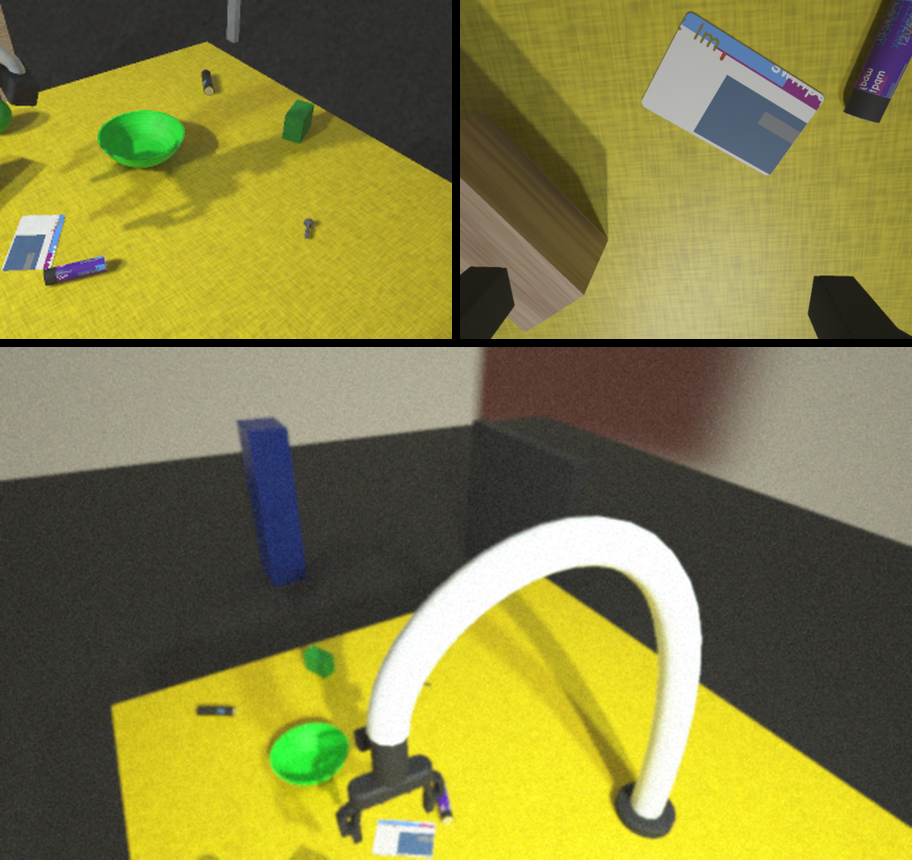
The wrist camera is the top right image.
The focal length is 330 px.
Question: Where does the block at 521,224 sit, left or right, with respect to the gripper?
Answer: left

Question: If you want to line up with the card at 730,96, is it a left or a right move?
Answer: right

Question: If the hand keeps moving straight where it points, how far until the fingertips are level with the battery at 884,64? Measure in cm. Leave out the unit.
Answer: 9

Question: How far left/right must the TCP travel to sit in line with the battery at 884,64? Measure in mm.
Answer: 99 right

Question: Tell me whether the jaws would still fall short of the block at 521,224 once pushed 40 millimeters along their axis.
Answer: Yes.

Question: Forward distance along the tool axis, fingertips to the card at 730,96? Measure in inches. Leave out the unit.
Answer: 4

